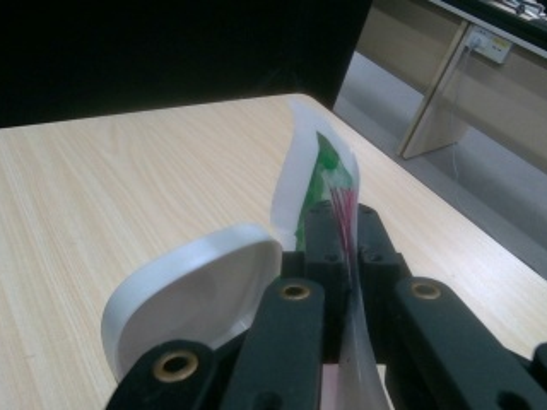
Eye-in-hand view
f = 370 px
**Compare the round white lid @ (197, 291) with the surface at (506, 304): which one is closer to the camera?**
round white lid @ (197, 291)

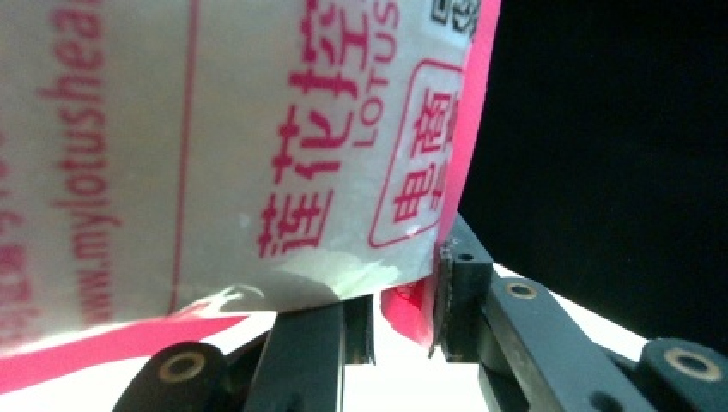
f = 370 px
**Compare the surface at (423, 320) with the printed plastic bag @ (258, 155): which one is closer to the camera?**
printed plastic bag @ (258, 155)

